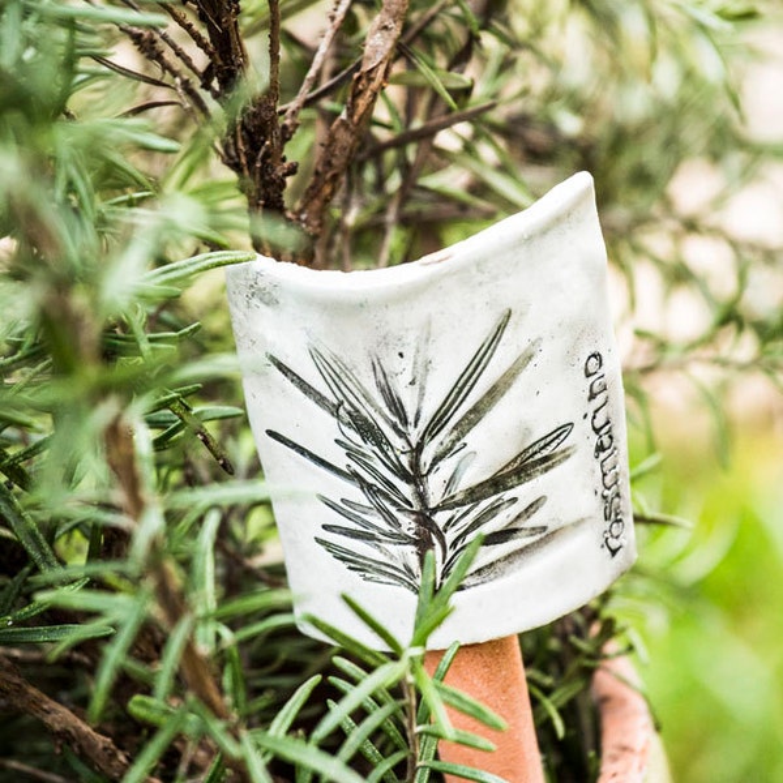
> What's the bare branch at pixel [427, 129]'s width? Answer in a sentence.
My estimate is 3 millimeters.
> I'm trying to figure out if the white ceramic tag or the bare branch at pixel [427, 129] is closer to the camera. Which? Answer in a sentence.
The white ceramic tag sits closer.
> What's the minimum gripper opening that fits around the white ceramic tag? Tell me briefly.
Approximately 64 millimeters.
